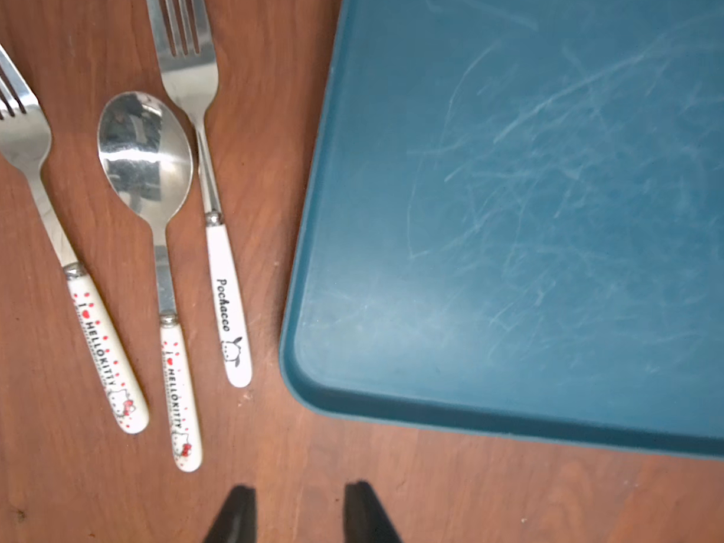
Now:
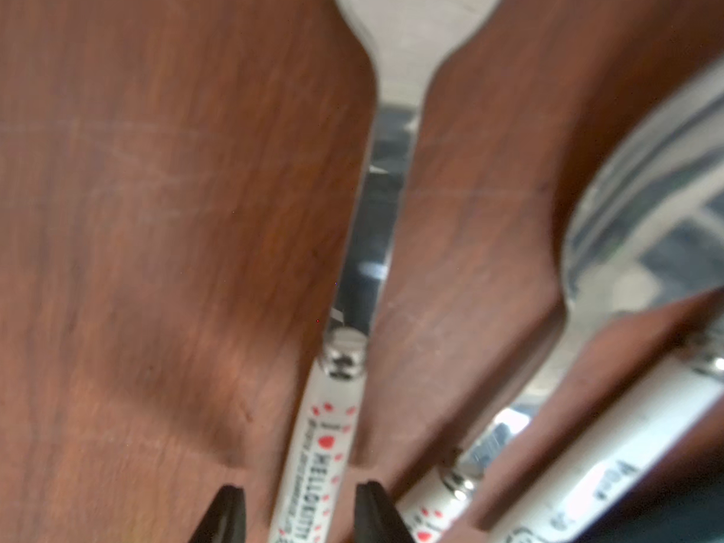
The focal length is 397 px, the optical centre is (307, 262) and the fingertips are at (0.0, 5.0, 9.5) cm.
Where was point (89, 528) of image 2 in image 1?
[31, 453]
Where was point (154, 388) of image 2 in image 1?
[24, 328]
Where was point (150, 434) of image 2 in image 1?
[34, 360]
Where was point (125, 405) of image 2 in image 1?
[16, 344]
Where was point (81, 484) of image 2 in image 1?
[15, 413]
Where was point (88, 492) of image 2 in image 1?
[20, 419]
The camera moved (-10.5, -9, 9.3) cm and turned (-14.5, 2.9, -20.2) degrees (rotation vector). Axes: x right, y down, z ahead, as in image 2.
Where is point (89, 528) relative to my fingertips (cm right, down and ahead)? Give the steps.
In image 1: (31, 453)
Lens distortion: small
With the camera's turn undone = (31, 453) rotated by (14.5, -2.9, 20.2) degrees = (-15, 242)
Parallax in y = 242 − 528 = -286 px
Pixels from centre = 242 − 262 = -20 px
Depth = (focal length × move down − pixels from centre × move ahead) ÷ parallax = (397 × (-9) − (-20) × 9.3) ÷ (-286) = (-3573 − (-186)) ÷ (-286) = -3387 ÷ (-286) = 11.8 cm
Right of the camera ≈ -6.5 cm
Down from the camera ≈ 7.4 cm
From the fingertips = (right, down, depth) − fingertips = (-6.5, 7.4, 11.8) − (0.0, 5.0, 9.5) = (-6.5, 2.4, 2.3) cm
If I closed now, would that point be between the fingertips? no
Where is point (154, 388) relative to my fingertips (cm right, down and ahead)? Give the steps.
In image 1: (24, 328)
Lens distortion: small
With the camera's turn undone = (24, 328) rotated by (14.5, -2.9, 20.2) degrees = (-2, 118)
Parallax in y = 118 − 388 = -270 px
Pixels from centre = 118 − 262 = -144 px
Depth = (focal length × move down − pixels from centre × move ahead) ÷ parallax = (397 × (-9) − (-144) × 9.3) ÷ (-270) = (-3573 − (-1339.2)) ÷ (-270) = -2233.8 ÷ (-270) = 8.3 cm
Right of the camera ≈ -3.2 cm
Down from the camera ≈ 2.4 cm
From the fingertips = (right, down, depth) − fingertips = (-3.2, 2.4, 8.3) − (0.0, 5.0, 9.5) = (-3.2, -2.6, -1.2) cm
If I closed now, would that point be between the fingertips? no
